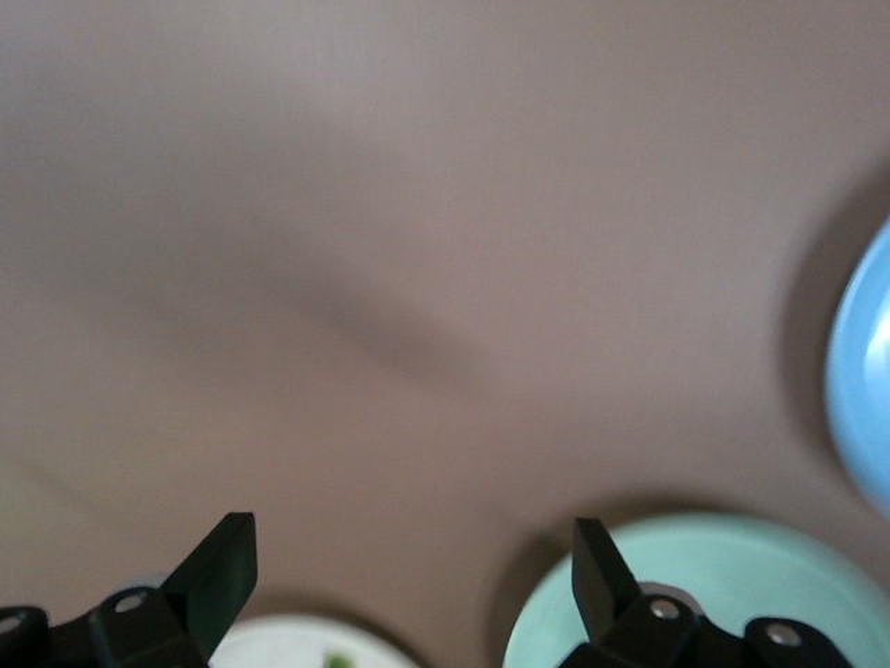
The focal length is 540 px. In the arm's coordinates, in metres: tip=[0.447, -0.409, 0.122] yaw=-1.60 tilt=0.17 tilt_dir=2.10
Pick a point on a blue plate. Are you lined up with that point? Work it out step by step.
Blue plate: at (857, 365)
Where the gripper would land: (463, 414)
Offset right in the picture ≈ 0.187 m
Offset up in the picture ≈ 0.030 m
Picture right, in the arm's axes = (cos(yaw), sin(yaw)) = (cos(-1.60), sin(-1.60)) = (-0.029, -1.000)
Picture up, in the arm's axes = (-sin(yaw), cos(yaw)) = (1.000, -0.029)
Move = offset right · picture right + offset up · picture up = 0.187 · (-0.029, -1.000) + 0.030 · (1.000, -0.029) = (0.025, -0.188) m
New position = tip + move = (0.447, -0.409) + (0.025, -0.188) = (0.472, -0.597) m
Length of the move = √(0.025² + (-0.188)²) = 0.190 m
Lined up (within 0.02 m)? 0.190 ≥ 0.02, so no
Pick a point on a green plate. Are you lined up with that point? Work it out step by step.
Green plate: at (743, 567)
Where the gripper would land: (463, 414)
Offset right in the picture ≈ 0.142 m
Offset up in the picture ≈ -0.073 m
Picture right, in the arm's axes = (cos(yaw), sin(yaw)) = (cos(-1.60), sin(-1.60)) = (-0.029, -1.000)
Picture up, in the arm's axes = (-sin(yaw), cos(yaw)) = (1.000, -0.029)
Move = offset right · picture right + offset up · picture up = 0.142 · (-0.029, -1.000) + (-0.073) · (1.000, -0.029) = (-0.077, -0.140) m
New position = tip + move = (0.447, -0.409) + (-0.077, -0.140) = (0.370, -0.549) m
Length of the move = √((-0.077)² + (-0.140)²) = 0.160 m
Lined up (within 0.02 m)? 0.160 ≥ 0.02, so no
